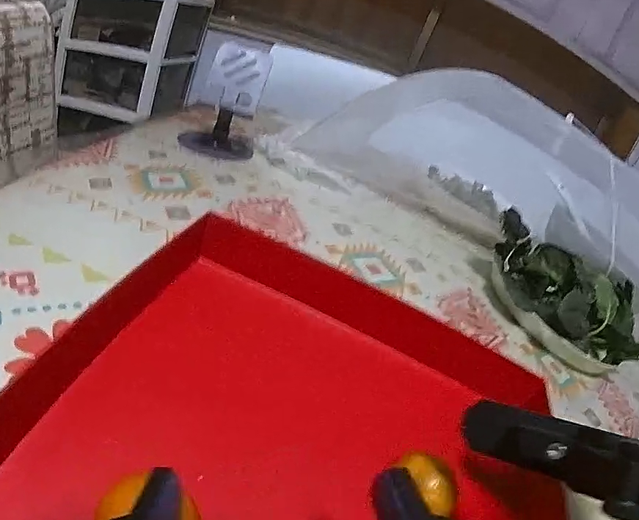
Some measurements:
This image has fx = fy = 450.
- So how far away from us is the point at (204, 488) in this picture, in mm? Answer in JSON.
- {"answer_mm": 150}
- how about the point at (108, 356), is it farther than 390 mm from the camera
Answer in JSON.
- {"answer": false}
- How far away does the point at (195, 74) sit from the point where this was shot, in mm? Answer in JSON.
- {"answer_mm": 1458}
